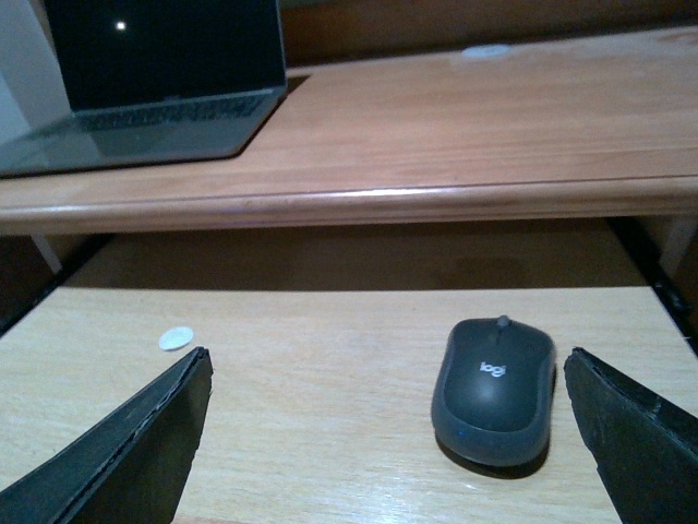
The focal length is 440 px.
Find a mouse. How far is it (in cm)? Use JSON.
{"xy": [493, 389], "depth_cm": 20.7}
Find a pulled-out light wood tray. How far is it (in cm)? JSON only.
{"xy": [317, 382], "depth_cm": 27.2}
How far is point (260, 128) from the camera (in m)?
0.46
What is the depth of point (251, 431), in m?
0.25
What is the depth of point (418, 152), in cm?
34.3
